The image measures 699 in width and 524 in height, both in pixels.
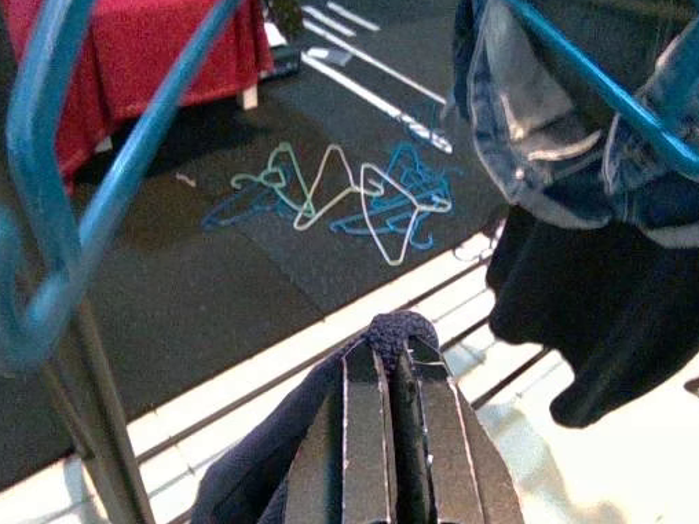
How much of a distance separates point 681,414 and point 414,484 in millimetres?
1189

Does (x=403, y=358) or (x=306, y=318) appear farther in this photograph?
(x=306, y=318)

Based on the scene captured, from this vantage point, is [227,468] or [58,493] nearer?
[227,468]

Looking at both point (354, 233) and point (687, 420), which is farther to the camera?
point (354, 233)

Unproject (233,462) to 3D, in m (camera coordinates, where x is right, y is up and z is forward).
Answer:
(-0.023, -0.041, 0.111)

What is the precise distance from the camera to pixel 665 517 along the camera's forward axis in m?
0.894

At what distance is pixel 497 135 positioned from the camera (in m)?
0.513

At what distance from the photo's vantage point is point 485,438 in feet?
0.251

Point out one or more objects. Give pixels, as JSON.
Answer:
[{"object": "cloth", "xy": [248, 516]}]

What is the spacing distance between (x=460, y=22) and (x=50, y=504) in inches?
34.22

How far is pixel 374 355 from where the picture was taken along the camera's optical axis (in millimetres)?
95

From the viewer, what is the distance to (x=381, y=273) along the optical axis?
123.7cm

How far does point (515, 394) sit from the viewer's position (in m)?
1.055

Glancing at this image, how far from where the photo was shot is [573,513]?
0.884 metres

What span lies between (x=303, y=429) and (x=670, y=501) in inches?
41.56

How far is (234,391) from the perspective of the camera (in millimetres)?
984

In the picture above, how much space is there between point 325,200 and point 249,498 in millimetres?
1322

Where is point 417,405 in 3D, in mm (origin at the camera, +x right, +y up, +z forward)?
(10, -21, 81)
